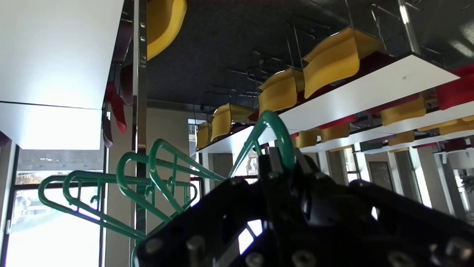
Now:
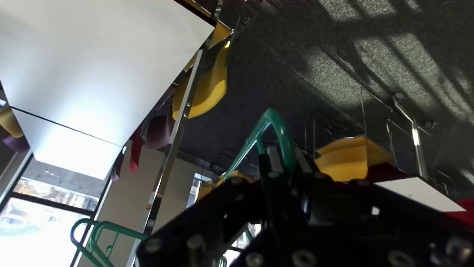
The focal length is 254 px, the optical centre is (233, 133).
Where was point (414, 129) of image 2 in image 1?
[401, 7]
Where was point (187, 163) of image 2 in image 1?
[177, 112]
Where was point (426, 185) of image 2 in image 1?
[421, 62]
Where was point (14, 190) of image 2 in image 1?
[19, 183]
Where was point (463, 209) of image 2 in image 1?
[459, 77]
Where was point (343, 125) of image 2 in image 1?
[325, 25]
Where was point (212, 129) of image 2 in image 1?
[191, 68]
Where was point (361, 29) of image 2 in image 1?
out of view
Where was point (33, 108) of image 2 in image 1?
out of view
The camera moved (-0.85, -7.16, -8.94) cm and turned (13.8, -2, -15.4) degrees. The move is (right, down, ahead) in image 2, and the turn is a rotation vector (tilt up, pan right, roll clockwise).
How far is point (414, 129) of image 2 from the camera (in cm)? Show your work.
In image 1: (401, 7)
Lens distortion: small
Corrected for the turn = (401, 7) rotated by (-13.8, 2, 15.4) degrees = (421, 120)
Shift in y = 120 - 129 = -9 px, too small to triangulate
Estimated depth ≈ 197.8 cm
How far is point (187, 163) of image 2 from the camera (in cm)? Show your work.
In image 1: (177, 112)
Lens distortion: small
Corrected for the turn = (177, 112) rotated by (-13.8, 2, 15.4) degrees = (185, 160)
Shift in y = 160 - 163 = -3 px, too small to triangulate
Estimated depth ≈ 420.4 cm
